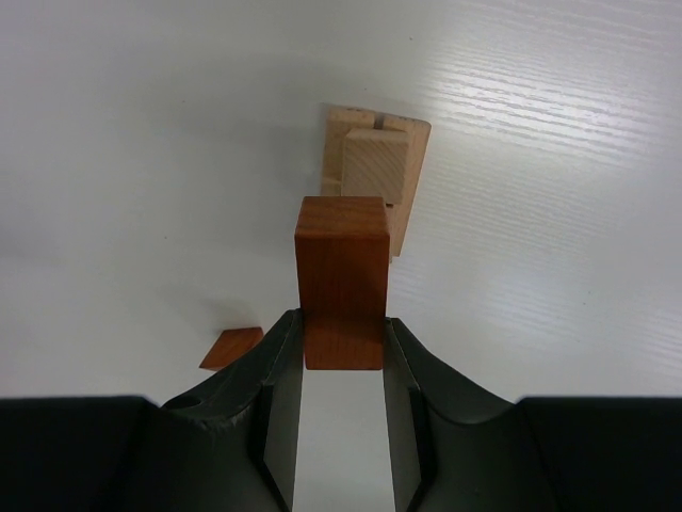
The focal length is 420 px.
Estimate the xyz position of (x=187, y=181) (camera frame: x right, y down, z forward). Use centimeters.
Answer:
(-9.7, -4.8, 25.1)

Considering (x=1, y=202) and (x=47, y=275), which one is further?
(x=47, y=275)

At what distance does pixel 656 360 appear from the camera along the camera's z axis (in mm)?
267

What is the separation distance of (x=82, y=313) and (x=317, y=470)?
22.1 cm

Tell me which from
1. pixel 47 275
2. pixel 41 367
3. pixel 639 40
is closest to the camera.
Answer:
pixel 639 40

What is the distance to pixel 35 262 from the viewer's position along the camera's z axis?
29.0cm

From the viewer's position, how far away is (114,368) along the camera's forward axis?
324 mm

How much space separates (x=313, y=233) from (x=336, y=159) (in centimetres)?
10.3

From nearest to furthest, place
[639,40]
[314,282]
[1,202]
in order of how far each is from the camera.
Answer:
[314,282] → [639,40] → [1,202]

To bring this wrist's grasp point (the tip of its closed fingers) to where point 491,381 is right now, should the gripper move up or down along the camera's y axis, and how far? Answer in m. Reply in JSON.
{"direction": "down", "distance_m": 0.061}

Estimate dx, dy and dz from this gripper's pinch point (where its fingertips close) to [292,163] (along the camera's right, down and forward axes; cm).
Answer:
(-2.9, -7.7, 9.1)

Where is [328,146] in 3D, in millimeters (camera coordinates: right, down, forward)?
(-11, -61, 222)

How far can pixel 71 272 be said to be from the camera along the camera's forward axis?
29.0 centimetres

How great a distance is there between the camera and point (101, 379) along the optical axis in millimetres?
331

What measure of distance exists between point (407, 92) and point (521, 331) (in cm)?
16.4

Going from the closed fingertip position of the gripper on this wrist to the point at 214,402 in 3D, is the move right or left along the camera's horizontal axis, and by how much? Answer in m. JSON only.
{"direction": "left", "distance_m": 0.020}

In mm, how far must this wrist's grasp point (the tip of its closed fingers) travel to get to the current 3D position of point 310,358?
18

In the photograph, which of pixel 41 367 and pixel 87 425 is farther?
pixel 41 367

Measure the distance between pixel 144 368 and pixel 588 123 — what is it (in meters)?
0.337

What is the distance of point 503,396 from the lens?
0.960 ft

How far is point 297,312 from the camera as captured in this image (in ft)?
0.452

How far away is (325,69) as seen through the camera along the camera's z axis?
21.6 cm

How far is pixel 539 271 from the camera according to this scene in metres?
0.250

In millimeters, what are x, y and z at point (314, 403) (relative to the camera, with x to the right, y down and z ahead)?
(-26, 108, 316)

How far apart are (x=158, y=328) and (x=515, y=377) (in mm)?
254
